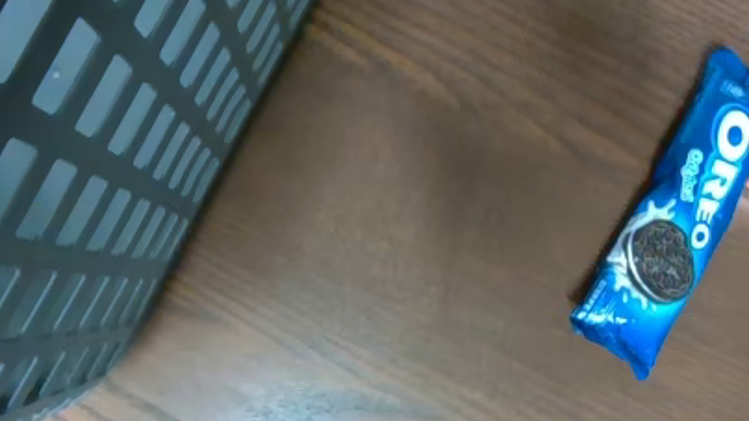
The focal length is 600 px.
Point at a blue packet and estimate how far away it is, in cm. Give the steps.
Pixel: (744, 104)
Edge pixels: (649, 194), (721, 234)
Apparent span = sqrt((721 - 649)^2 + (234 - 194)^2) = 82 px
Actual span: about 4.7 cm
Depth = focal length * actual span / apparent span = 600 * 4.7 / 82 = 34.4 cm
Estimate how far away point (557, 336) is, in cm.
37.0
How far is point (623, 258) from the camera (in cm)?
34.8
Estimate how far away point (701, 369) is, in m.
0.37
